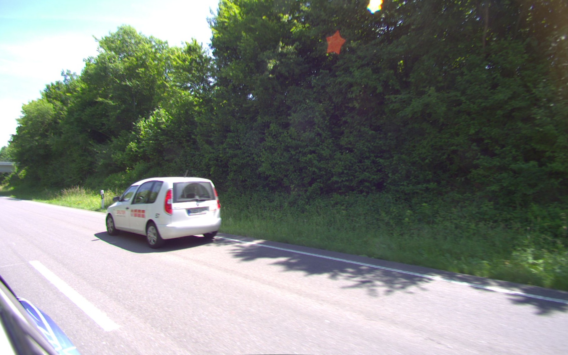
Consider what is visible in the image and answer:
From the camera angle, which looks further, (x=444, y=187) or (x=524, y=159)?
(x=444, y=187)

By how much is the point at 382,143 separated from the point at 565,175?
4703 mm

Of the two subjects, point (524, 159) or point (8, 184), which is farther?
point (8, 184)

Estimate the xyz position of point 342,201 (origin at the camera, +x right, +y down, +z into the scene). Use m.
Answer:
(2.29, 0.89, 10.72)

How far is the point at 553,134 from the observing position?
7.14 metres

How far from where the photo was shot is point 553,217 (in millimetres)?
6867

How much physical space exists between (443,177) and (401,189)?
127 cm

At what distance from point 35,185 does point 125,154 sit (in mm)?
34047

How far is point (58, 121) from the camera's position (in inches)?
1634

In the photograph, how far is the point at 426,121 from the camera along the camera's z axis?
9.47 m

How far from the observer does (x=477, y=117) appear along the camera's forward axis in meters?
8.47

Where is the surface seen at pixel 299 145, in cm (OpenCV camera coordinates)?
(81, -126, 1226)

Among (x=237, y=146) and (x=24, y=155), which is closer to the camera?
(x=237, y=146)

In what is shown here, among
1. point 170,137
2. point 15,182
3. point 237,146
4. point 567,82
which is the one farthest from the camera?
point 15,182

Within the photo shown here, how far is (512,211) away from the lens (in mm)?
7655

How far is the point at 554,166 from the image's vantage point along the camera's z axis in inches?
281

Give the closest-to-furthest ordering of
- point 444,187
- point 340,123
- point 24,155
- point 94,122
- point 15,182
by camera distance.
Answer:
point 444,187 < point 340,123 < point 94,122 < point 24,155 < point 15,182

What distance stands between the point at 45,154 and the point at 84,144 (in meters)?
11.2

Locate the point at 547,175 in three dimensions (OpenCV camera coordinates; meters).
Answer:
(6.63, -0.03, 7.29)

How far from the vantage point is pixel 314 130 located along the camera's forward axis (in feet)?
41.6

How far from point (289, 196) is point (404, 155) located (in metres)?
5.26

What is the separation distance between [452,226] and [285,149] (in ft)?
24.3

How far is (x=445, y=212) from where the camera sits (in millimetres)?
8385
